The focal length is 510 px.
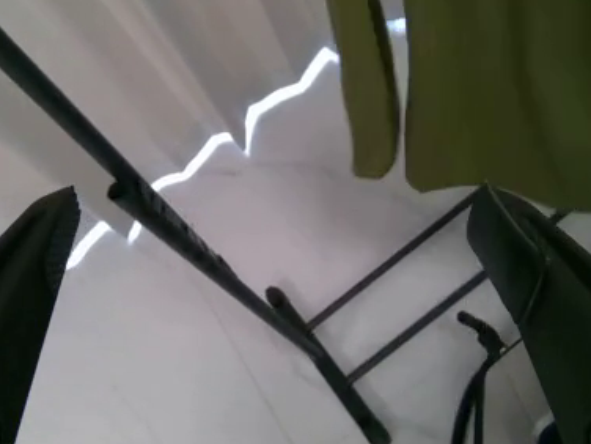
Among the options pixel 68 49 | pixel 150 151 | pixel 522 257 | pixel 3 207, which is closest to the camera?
pixel 522 257

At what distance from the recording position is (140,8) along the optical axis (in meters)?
1.054

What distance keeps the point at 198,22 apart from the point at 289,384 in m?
0.840

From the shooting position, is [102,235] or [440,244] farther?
[102,235]

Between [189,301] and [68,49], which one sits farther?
[189,301]

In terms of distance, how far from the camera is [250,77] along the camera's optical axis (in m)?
1.374

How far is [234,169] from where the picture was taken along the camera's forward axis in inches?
54.85

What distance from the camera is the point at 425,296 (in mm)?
1099

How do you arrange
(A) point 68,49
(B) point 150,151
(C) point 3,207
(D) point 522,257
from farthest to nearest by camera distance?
1. (B) point 150,151
2. (C) point 3,207
3. (A) point 68,49
4. (D) point 522,257

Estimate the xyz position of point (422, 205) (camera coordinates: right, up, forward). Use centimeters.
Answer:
(27.9, 3.8, 119.5)

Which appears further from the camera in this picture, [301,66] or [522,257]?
[301,66]

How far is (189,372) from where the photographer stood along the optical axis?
1.163m

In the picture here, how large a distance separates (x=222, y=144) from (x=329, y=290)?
1.750 feet

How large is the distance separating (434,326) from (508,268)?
0.914 m

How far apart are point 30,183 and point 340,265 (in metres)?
0.761

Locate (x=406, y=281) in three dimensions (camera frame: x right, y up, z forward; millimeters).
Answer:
(230, -124, 1124)

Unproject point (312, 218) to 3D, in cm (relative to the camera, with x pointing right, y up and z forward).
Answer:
(3.5, 1.1, 126.2)

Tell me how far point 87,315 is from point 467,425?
3.075 feet

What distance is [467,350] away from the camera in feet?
3.378

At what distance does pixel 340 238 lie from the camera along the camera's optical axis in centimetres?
121.5

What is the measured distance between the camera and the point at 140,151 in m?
1.323

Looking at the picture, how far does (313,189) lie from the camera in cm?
129.7

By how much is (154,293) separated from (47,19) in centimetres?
68.7
